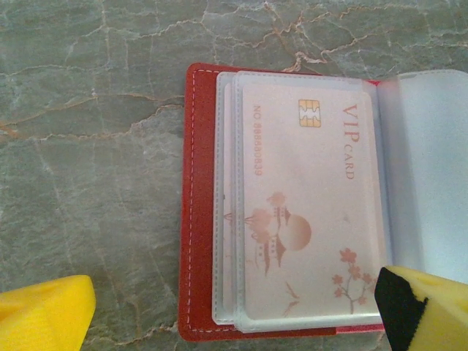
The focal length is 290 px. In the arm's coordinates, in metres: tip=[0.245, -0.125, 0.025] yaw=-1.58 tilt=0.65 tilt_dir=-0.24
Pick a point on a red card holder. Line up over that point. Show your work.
Red card holder: pixel (197, 219)
Going straight down, the gripper lands at: (231, 279)
Offset right in the picture ≈ -0.011 m
Offset up in the picture ≈ 0.021 m
Picture right, in the arm's axes = (cos(yaw), sin(yaw)) = (cos(-1.58), sin(-1.58)) = (-0.009, -1.000)
Picture up, in the arm's axes = (-sin(yaw), cos(yaw)) = (1.000, -0.009)
Move = offset right · picture right + offset up · picture up = -0.011 · (-0.009, -1.000) + 0.021 · (1.000, -0.009) = (0.021, 0.011) m
Goal = tip + move = (0.245, -0.125) + (0.021, 0.011) = (0.266, -0.114) m
Distance to move = √(0.021² + 0.011²) = 0.024 m
Lined up before moving (within 0.02 m)? 0.024 ≥ 0.02, so no
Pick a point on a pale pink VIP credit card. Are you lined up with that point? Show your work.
Pale pink VIP credit card: pixel (311, 197)
Going straight down, the gripper lands at: (231, 279)
Offset right in the picture ≈ 0.030 m
Offset up in the picture ≈ 0.028 m
Picture right, in the arm's axes = (cos(yaw), sin(yaw)) = (cos(-1.58), sin(-1.58)) = (-0.009, -1.000)
Picture up, in the arm's axes = (-sin(yaw), cos(yaw)) = (1.000, -0.009)
Move = offset right · picture right + offset up · picture up = 0.030 · (-0.009, -1.000) + 0.028 · (1.000, -0.009) = (0.028, -0.030) m
Goal = tip + move = (0.245, -0.125) + (0.028, -0.030) = (0.273, -0.155) m
Distance to move = √(0.028² + (-0.030)²) = 0.041 m
Lined up (within 0.02 m)? 0.041 ≥ 0.02, so no
